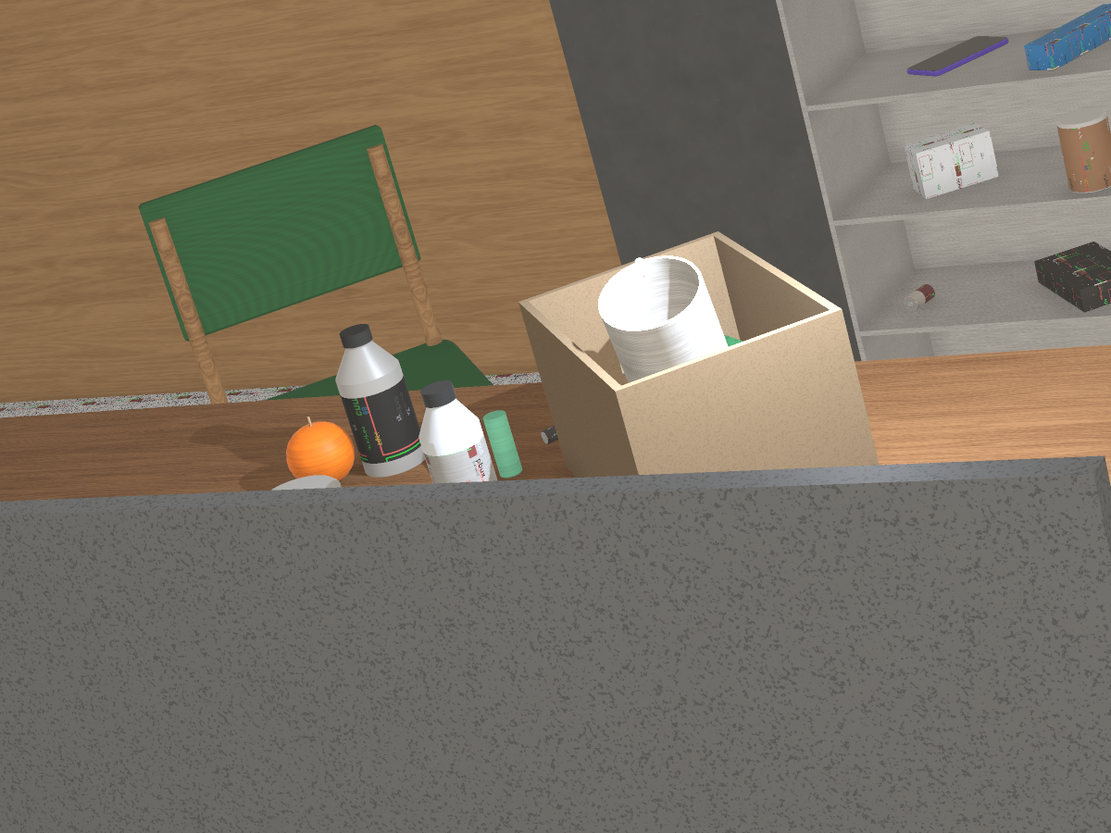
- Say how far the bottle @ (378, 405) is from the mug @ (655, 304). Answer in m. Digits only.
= 0.38
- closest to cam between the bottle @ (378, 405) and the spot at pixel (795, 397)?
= spot at pixel (795, 397)
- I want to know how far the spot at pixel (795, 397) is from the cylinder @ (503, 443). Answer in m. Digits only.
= 0.38
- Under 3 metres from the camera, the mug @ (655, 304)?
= yes
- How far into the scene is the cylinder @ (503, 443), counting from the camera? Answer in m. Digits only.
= 2.23
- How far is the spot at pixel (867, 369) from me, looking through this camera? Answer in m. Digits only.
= 2.25
